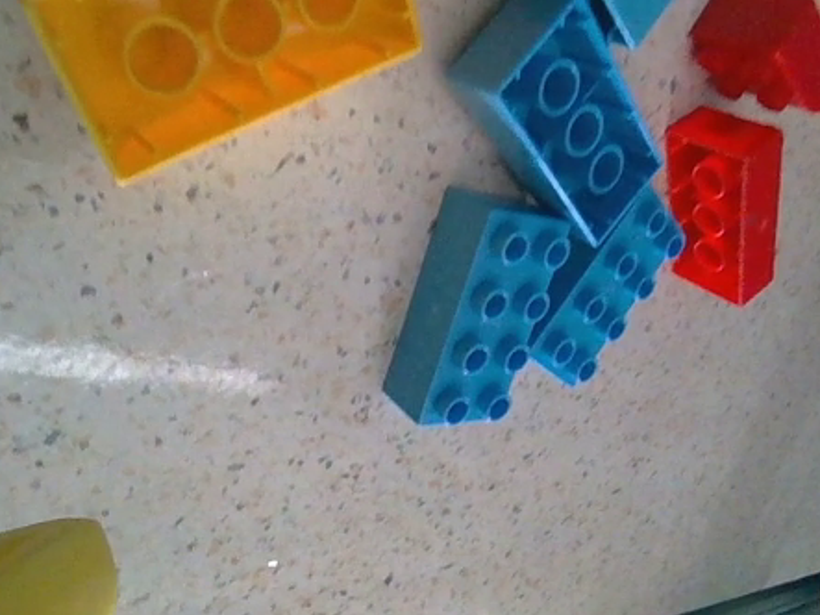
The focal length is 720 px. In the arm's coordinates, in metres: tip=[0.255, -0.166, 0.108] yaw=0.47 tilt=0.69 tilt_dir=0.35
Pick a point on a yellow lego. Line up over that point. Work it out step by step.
Yellow lego: at (226, 23)
Going straight down, the gripper lands at: (191, 276)
Offset right in the picture ~ 0.011 m
Offset up in the picture ~ 0.054 m
Picture right, in the arm's axes = (cos(yaw), sin(yaw)) = (cos(0.47), sin(0.47)) = (0.892, 0.453)
Picture up, in the arm's axes = (-sin(yaw), cos(yaw)) = (-0.453, 0.892)
Move = offset right * picture right + offset up * picture up = 0.011 * (0.892, 0.453) + 0.054 * (-0.453, 0.892) = (-0.015, 0.053) m
Target = tip + move = (0.255, -0.166) + (-0.015, 0.053) = (0.240, -0.113) m
Length of the move = sqrt((-0.015)**2 + 0.053**2) = 0.055 m
Lined up to begin with (within 0.02 m)? 0.055 >= 0.02, so no
